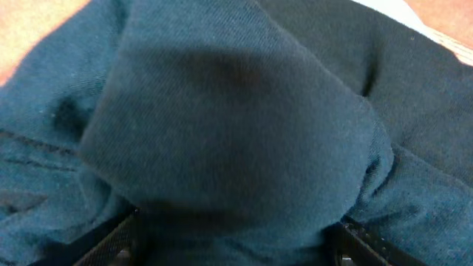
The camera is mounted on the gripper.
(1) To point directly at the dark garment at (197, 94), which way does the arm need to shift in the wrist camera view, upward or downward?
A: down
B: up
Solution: B: up
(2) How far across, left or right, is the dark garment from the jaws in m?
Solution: 0.012m left
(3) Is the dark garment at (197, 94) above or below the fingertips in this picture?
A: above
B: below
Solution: A: above
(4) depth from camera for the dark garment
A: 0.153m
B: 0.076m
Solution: B: 0.076m
